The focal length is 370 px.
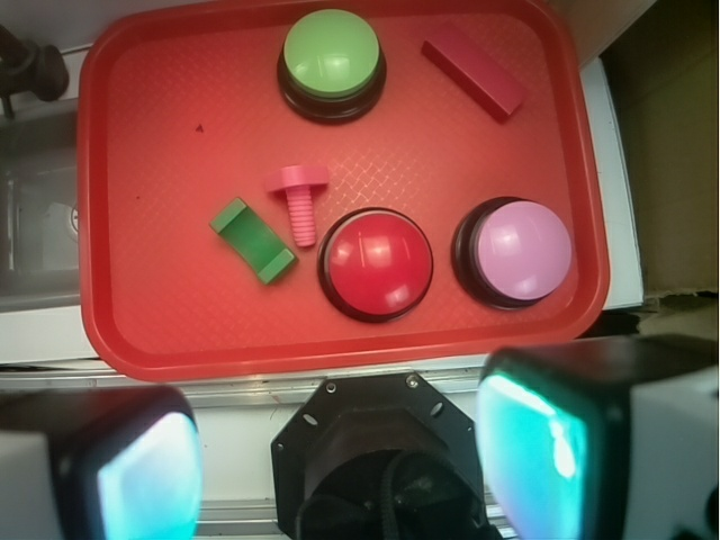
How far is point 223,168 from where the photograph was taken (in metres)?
0.304

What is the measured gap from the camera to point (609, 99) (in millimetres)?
315

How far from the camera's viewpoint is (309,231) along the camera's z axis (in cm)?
28.4

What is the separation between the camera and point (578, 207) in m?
0.295

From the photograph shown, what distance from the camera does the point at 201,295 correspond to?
0.977ft

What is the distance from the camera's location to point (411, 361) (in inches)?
11.24

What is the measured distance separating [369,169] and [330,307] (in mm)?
116

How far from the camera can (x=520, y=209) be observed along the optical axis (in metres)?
0.262

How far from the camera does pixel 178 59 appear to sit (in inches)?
12.19

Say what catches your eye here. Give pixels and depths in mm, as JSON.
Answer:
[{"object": "flat red rectangular block", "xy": [473, 73], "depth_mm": 295}, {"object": "pink-domed button", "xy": [516, 253], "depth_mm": 259}, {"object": "pale green-domed button", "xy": [332, 62], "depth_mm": 272}, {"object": "pink threaded bolt", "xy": [300, 201], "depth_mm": 278}, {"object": "green cradle block", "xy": [255, 239], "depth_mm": 286}, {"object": "red button", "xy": [377, 264], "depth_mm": 260}]

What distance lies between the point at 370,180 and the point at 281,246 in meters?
0.090

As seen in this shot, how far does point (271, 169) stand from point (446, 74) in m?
0.167

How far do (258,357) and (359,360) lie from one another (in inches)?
3.05

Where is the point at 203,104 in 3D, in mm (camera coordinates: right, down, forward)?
(-117, -145, 307)

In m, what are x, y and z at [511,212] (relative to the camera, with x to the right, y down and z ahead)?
(0.121, -0.045, 0.262)
